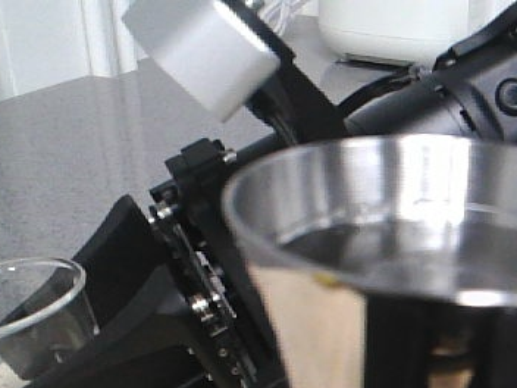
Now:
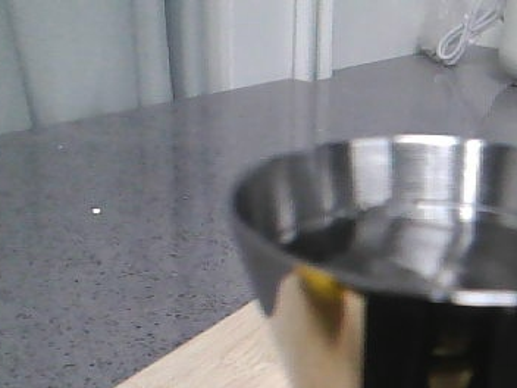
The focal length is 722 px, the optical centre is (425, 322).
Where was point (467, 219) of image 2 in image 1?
moved
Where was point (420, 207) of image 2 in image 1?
moved
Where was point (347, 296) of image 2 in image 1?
moved
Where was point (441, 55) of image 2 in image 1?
hidden
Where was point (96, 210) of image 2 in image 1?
out of view
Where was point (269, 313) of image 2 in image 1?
moved
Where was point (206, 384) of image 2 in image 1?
out of view
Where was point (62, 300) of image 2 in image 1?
out of view
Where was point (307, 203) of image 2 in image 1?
moved
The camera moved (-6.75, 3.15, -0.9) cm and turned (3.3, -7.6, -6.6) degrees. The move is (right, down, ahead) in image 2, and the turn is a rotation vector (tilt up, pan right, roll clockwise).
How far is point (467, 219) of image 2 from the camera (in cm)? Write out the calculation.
Same point in image 1: it moved, so can't triangulate
Estimated depth: about 10.4 cm
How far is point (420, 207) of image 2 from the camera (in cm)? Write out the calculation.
Same point in image 1: it moved, so can't triangulate
Estimated depth: about 10.3 cm
